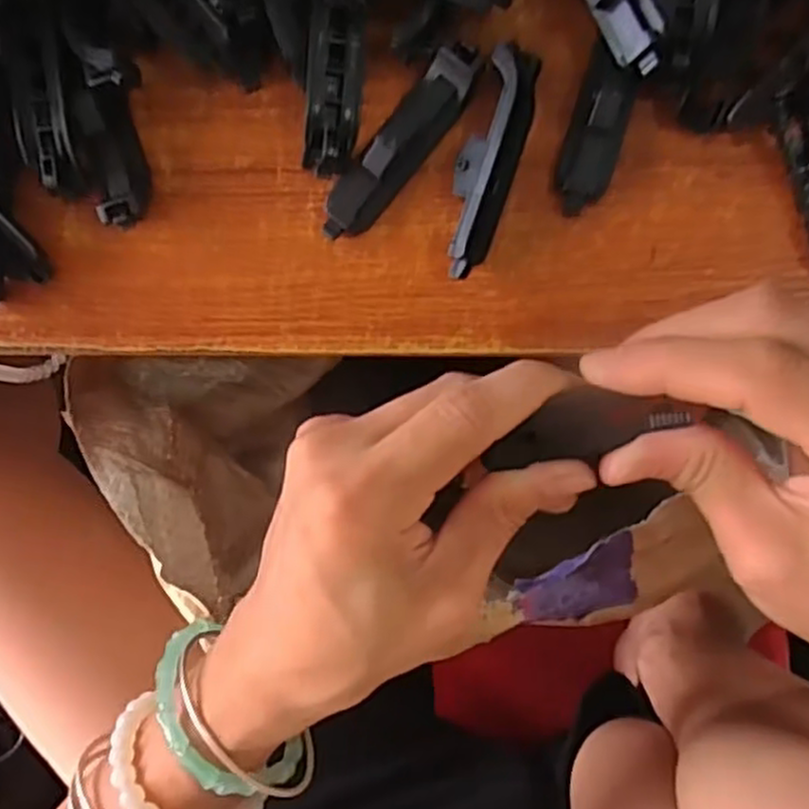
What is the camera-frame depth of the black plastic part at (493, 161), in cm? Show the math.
Edges: (524, 53), (451, 276)
Real size across the line of sight ≈ 7.9 cm
Size in pixels = √((524 - 451)² + (276 - 53)²) = 235 px
Focal length ≈ 740 px
Distance = focal length × real size / size in pixels = 740 × 7.9 / 235 = 24.9 cm
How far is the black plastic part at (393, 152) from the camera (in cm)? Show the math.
Edges: (474, 51), (330, 237)
Real size across the line of sight ≈ 8.0 cm
Size in pixels = √((474 - 330)² + (237 - 51)²) = 235 px
Distance = focal length × real size / size in pixels = 740 × 8.0 / 235 = 25.2 cm
